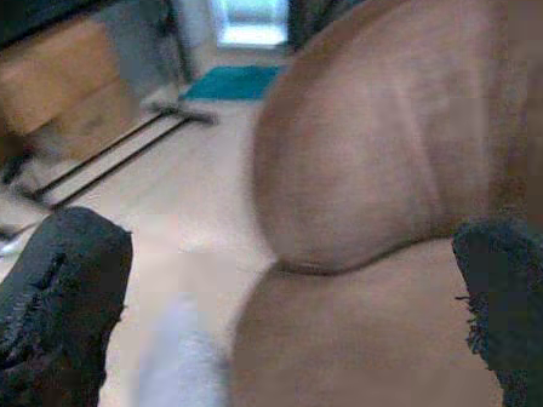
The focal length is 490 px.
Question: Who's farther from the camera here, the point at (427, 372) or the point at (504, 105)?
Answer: the point at (504, 105)

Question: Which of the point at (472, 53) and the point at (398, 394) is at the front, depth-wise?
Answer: the point at (398, 394)

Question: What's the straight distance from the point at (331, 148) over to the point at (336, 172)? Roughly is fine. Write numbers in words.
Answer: three centimetres

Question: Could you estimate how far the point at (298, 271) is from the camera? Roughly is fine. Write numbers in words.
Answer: sixty-nine centimetres

